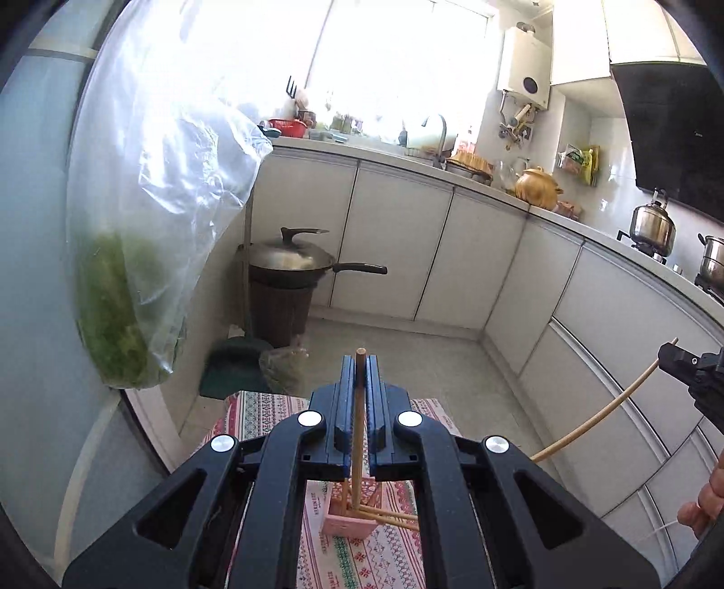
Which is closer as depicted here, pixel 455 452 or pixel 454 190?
pixel 455 452

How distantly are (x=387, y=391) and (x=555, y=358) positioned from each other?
1056 millimetres

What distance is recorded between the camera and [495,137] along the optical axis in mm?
1420

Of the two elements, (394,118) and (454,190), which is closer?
(454,190)

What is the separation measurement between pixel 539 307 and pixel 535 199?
48.4 centimetres

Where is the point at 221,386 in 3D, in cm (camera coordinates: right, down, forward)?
(-46.3, 29.6, 79.9)

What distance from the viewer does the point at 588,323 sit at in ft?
2.340

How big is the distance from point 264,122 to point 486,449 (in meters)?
1.194

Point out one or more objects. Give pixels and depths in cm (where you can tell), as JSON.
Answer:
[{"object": "pink basket", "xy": [346, 521], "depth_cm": 25.9}, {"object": "white cabinets", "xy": [397, 244], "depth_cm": 115.1}, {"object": "wooden chopstick", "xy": [358, 434]}, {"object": "lidded wok", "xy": [289, 263], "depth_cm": 84.6}]

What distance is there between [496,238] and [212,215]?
4.059 feet

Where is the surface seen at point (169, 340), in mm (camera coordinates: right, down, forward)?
(-123, 29, 145)

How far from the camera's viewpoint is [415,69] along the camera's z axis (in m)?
1.290

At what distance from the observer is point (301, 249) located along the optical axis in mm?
908

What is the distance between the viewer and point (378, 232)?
1.120 meters

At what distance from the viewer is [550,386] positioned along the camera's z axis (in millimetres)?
839

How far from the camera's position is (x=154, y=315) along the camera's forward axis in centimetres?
13.7

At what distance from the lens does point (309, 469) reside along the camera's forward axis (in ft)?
0.214

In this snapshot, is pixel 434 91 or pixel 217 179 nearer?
pixel 217 179
